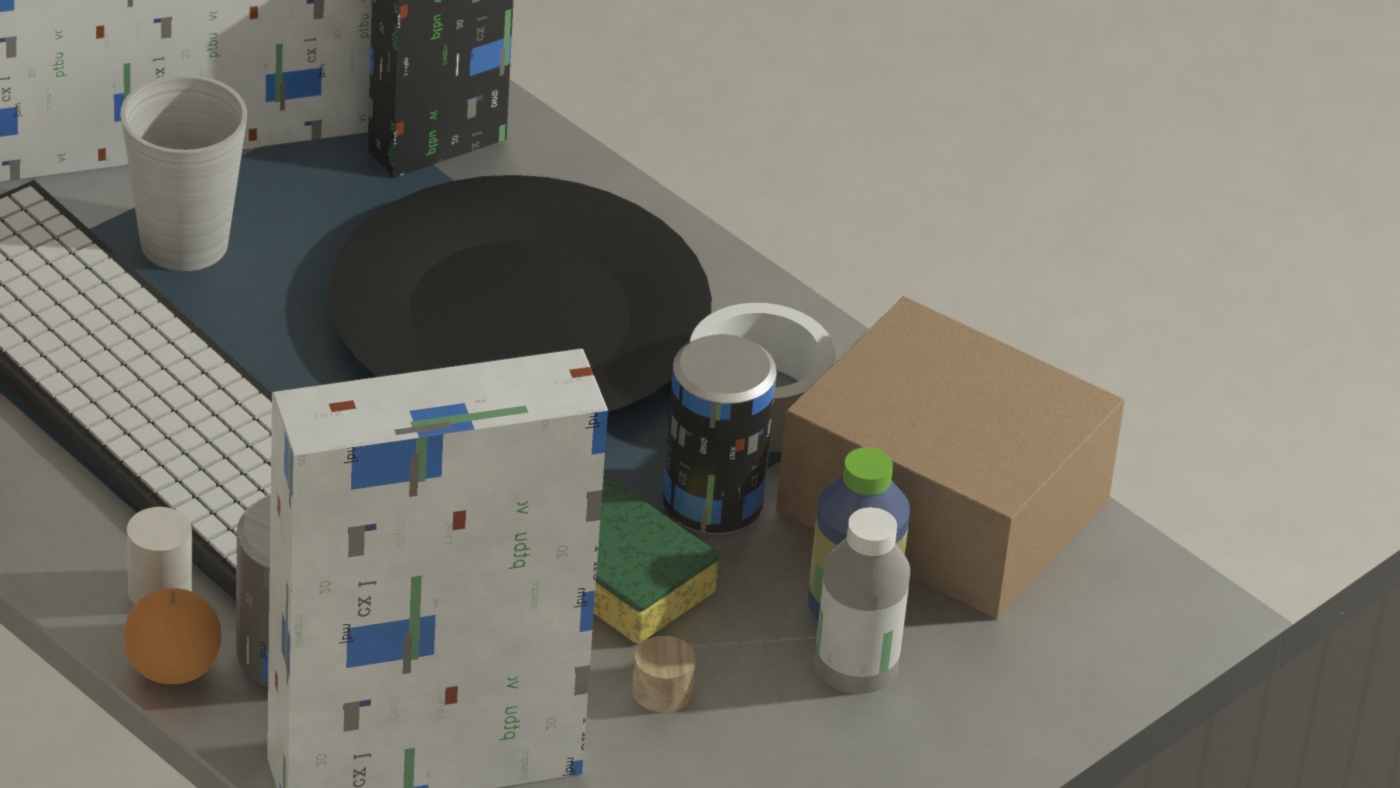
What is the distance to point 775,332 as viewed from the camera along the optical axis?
3448 millimetres

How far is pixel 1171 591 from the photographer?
10.933ft

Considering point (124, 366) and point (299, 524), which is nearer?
point (299, 524)

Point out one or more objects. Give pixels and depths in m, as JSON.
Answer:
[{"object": "bottle", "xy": [863, 606], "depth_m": 3.193}, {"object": "cup", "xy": [184, 167], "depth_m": 3.433}]

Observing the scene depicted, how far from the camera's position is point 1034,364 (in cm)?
335.7

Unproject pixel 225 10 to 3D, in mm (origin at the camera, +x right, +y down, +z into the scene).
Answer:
(-325, -263, 3526)

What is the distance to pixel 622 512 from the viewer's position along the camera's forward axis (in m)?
3.303

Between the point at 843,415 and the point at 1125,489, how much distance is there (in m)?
1.316

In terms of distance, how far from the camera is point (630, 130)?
4.930 metres

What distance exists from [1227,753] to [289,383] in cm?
71.0

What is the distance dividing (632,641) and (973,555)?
22.4 centimetres

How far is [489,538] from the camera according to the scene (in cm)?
301.7

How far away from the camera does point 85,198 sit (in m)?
3.561

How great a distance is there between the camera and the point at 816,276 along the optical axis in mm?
4784

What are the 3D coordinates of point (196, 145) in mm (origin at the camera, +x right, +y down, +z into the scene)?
(-344, -170, 3514)

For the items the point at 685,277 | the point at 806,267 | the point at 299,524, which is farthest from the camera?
the point at 806,267

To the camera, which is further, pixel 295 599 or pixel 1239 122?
pixel 1239 122

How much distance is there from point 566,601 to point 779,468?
36.1 centimetres
